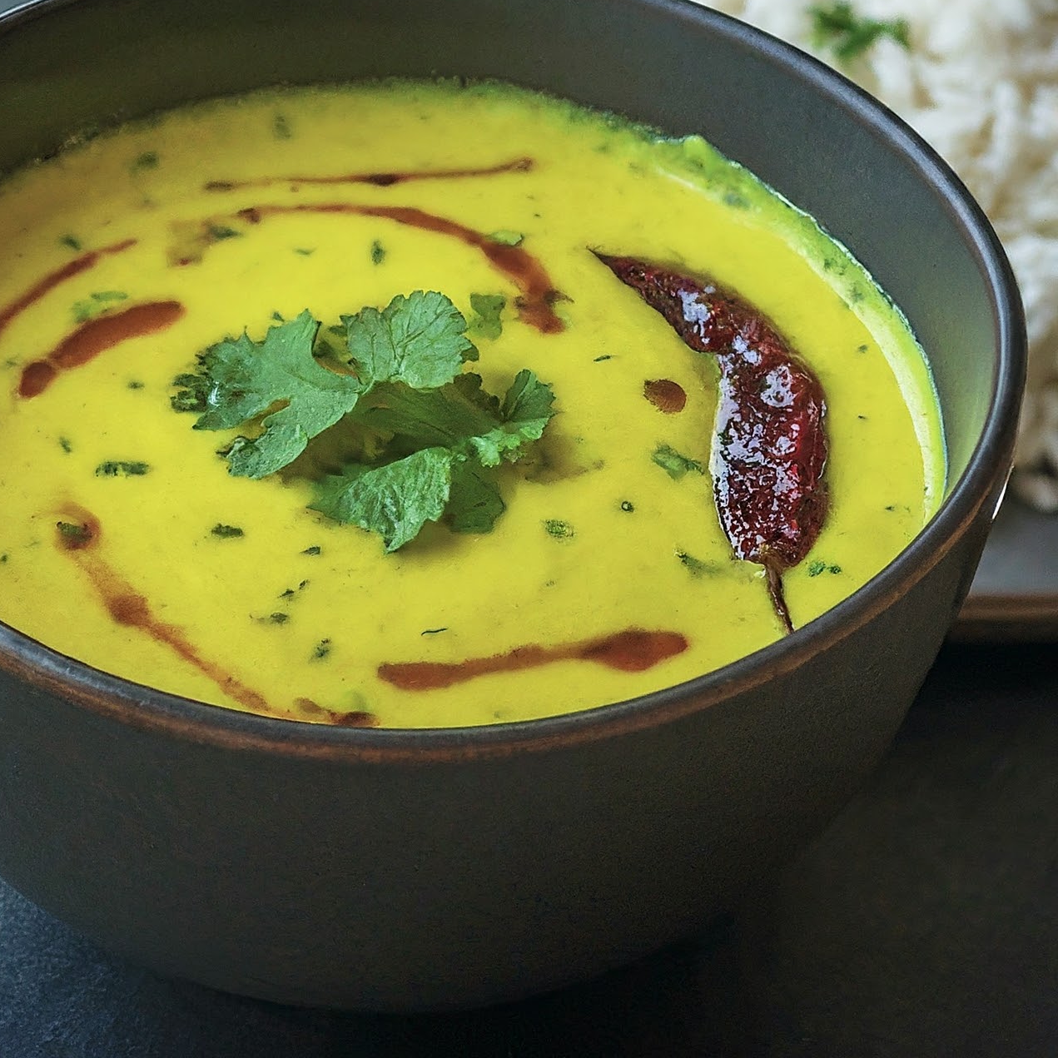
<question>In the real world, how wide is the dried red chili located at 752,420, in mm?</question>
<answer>13 millimetres</answer>
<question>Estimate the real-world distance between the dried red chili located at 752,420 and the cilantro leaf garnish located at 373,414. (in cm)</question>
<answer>4.7 centimetres</answer>
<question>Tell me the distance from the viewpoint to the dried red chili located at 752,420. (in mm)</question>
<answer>341 millimetres</answer>
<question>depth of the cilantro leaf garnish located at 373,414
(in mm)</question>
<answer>330 millimetres</answer>
